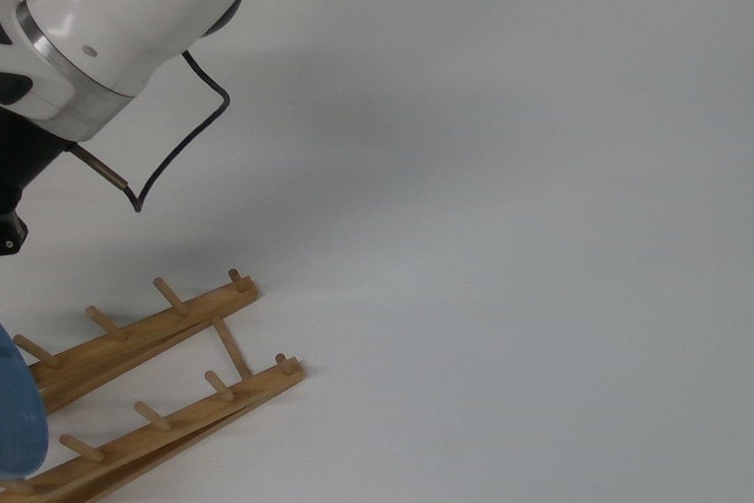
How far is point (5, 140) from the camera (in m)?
0.56
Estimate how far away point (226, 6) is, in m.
0.57
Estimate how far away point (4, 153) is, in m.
0.56
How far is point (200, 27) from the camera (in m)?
0.56
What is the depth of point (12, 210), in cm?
60.7
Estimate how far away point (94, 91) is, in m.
0.55
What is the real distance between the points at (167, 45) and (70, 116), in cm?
7.6
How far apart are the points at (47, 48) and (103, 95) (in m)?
0.04
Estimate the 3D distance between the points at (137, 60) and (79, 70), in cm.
3.5
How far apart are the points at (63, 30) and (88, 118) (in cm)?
6.0
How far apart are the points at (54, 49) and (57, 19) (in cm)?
1.8
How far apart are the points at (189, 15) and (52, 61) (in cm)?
8.6
